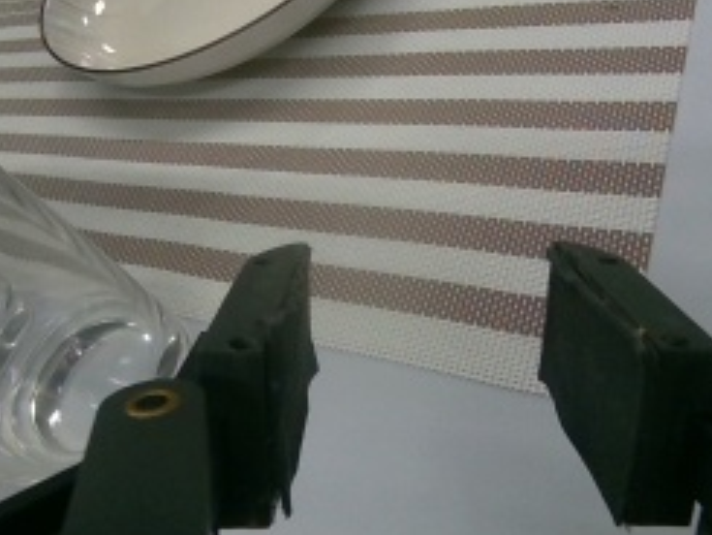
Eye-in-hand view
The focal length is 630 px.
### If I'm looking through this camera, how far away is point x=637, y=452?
roughly 2.8 inches

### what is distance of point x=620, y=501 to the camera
roughly 3.0 inches

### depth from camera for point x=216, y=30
roughly 11.1 inches

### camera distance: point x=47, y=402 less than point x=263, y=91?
yes

